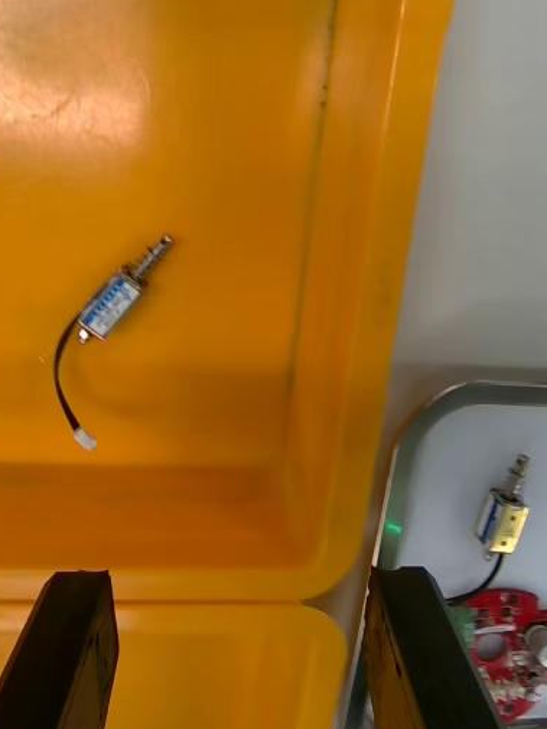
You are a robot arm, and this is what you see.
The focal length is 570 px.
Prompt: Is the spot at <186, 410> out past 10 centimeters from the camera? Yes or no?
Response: Yes.

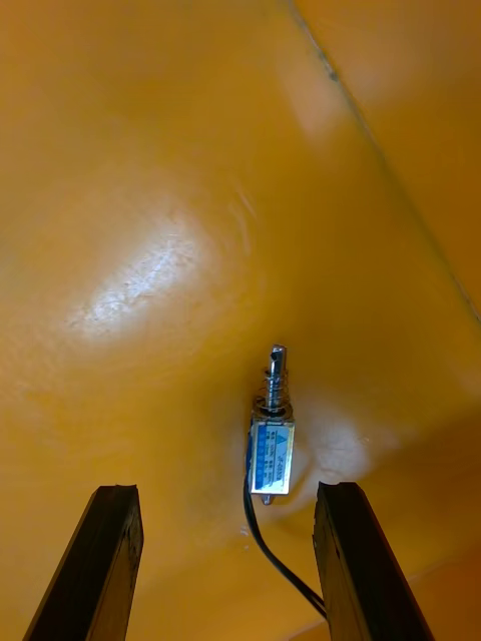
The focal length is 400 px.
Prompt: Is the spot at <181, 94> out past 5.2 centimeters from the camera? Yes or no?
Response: Yes.

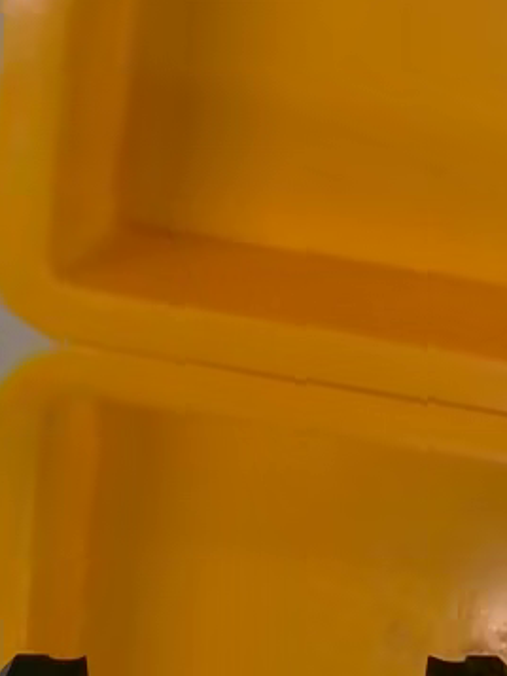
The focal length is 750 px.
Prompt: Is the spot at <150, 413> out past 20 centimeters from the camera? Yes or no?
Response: Yes.

